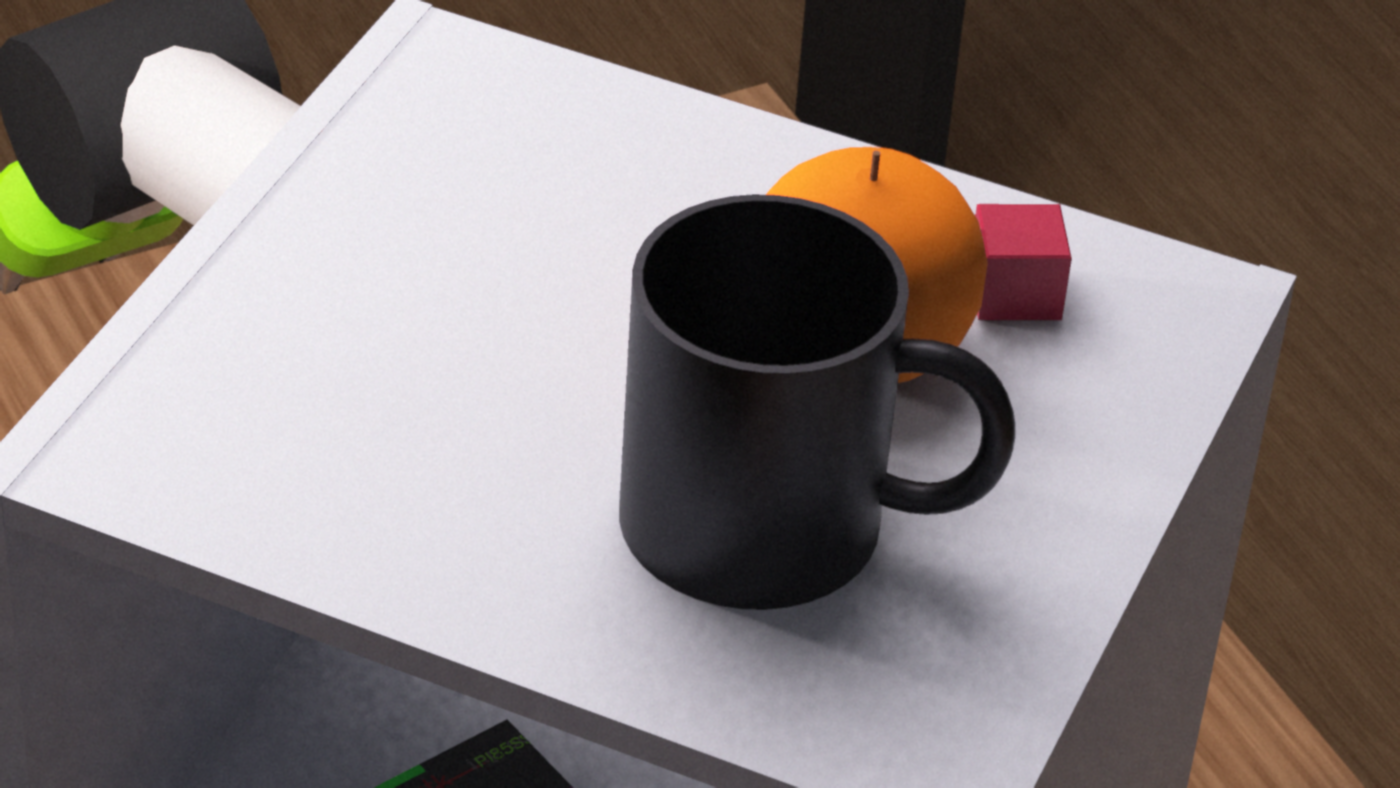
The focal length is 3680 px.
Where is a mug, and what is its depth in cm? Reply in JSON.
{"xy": [769, 439], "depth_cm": 105.0}
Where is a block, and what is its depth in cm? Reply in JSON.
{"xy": [1024, 261], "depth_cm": 118.4}
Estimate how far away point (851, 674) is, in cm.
107.8
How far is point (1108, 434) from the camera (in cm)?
116.3
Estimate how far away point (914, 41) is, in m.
3.33
